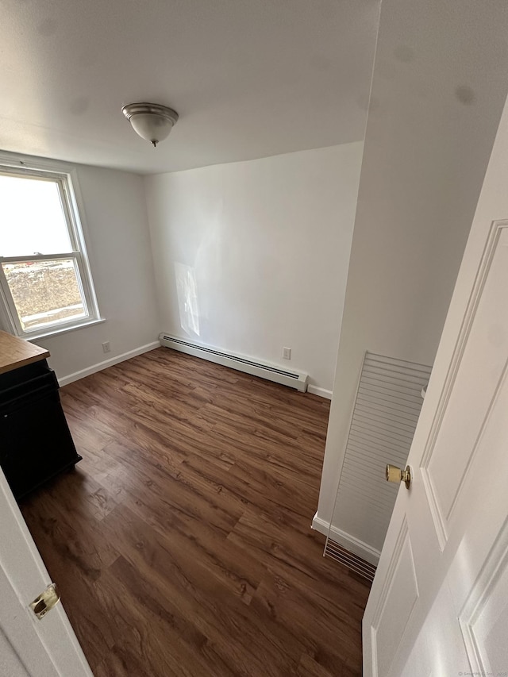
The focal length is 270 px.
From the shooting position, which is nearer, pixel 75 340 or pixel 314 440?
pixel 314 440

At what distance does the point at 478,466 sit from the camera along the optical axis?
19.0 inches

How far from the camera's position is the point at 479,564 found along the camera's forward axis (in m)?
0.41

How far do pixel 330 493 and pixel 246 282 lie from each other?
6.72 ft

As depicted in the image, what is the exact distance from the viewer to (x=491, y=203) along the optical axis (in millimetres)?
534

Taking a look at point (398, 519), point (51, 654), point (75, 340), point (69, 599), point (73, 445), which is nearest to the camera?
point (51, 654)

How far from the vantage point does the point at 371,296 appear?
3.31 ft

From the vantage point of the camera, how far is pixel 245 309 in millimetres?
2941

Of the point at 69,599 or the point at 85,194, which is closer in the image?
the point at 69,599

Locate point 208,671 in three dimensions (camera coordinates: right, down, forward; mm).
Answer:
(-172, 1258, 1017)

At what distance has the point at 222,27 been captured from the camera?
32.9 inches

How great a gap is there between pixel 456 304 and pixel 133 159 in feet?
9.08

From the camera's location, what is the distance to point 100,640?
1088mm

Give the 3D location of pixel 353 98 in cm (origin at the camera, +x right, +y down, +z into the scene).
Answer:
(47, -112, 126)

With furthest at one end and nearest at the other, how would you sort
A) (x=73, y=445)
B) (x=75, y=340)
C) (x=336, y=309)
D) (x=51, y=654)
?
1. (x=75, y=340)
2. (x=336, y=309)
3. (x=73, y=445)
4. (x=51, y=654)

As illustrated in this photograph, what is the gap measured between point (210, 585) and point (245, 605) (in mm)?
180

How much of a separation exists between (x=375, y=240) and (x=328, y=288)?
1453mm

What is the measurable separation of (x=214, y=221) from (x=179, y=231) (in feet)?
1.76

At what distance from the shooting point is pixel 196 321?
11.2ft

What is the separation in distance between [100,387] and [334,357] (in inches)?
95.0

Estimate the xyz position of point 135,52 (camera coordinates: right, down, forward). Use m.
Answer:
(-0.42, -1.01, 0.95)

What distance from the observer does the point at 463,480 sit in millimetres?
532

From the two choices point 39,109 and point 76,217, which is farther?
point 76,217
